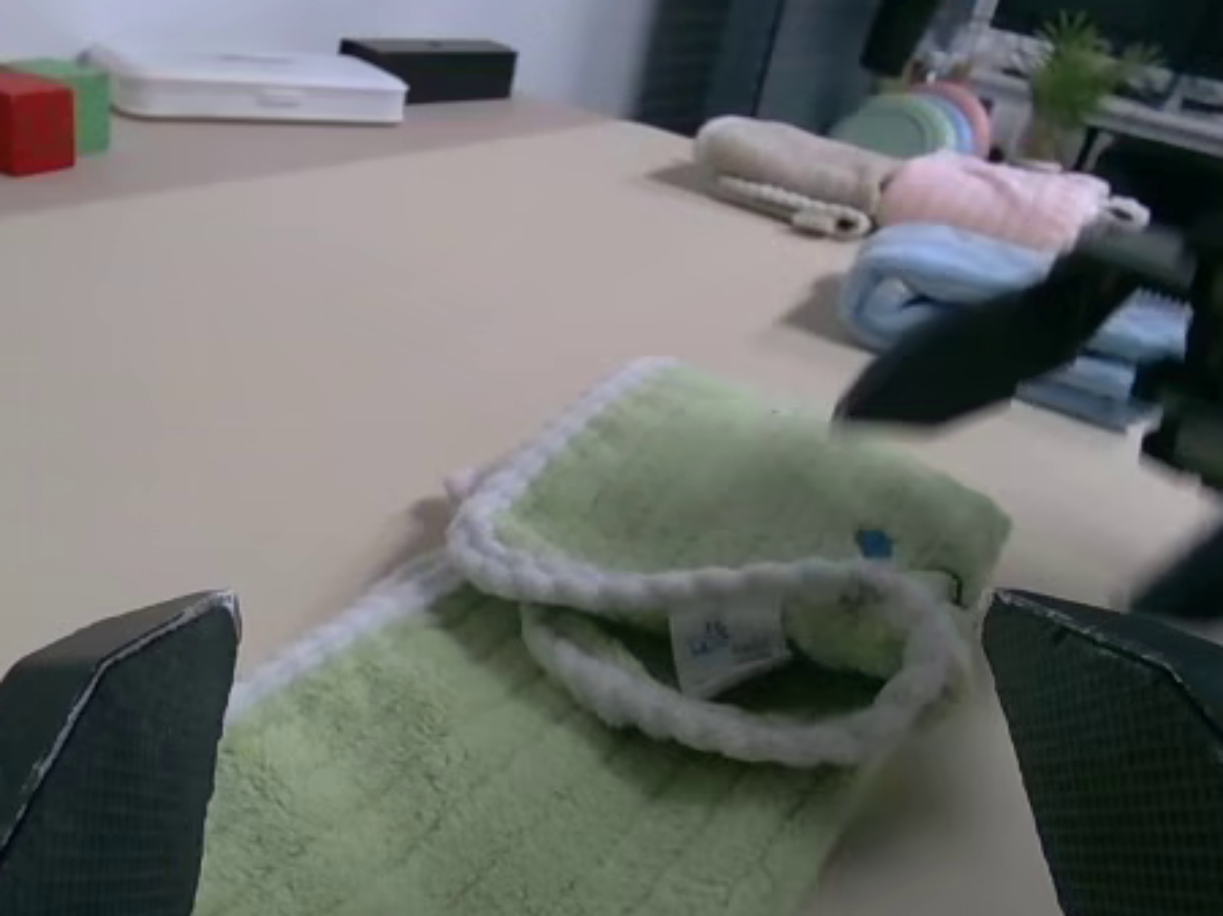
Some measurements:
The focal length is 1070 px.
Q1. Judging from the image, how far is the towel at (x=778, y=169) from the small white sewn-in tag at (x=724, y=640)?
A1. Best guess: 56.5 centimeters.

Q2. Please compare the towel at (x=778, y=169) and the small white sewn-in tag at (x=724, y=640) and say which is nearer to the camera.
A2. That's the small white sewn-in tag.

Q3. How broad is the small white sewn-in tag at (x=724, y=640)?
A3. Around 2.3 centimeters across.

